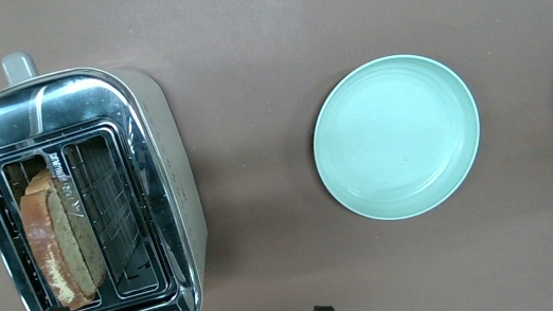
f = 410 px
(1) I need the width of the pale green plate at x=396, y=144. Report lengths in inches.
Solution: Approx. 7.9 inches.
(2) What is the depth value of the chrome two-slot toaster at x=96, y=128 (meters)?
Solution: Approx. 0.317 meters.
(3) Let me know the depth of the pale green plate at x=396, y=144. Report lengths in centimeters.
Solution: Approx. 50.7 centimeters.
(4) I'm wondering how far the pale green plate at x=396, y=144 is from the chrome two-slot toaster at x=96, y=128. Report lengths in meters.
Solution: Approx. 0.367 meters.
